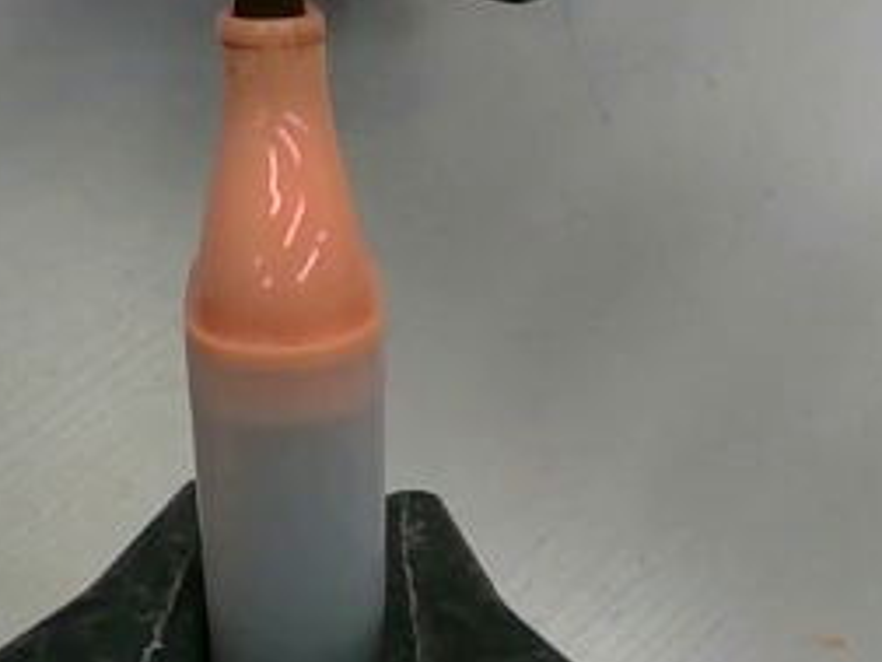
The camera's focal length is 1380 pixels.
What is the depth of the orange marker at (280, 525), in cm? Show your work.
True size ≈ 1.4 cm
Edges: (205, 529), (383, 521)
Size in the image = √((383 − 205)² + (529 − 521)²) = 178 px
Distance from the camera = focal length × true size / size in the image = 1380 × 1.4 / 178 = 10.9 cm
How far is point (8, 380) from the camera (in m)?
0.350
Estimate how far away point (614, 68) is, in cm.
41.8
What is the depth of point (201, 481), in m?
0.107
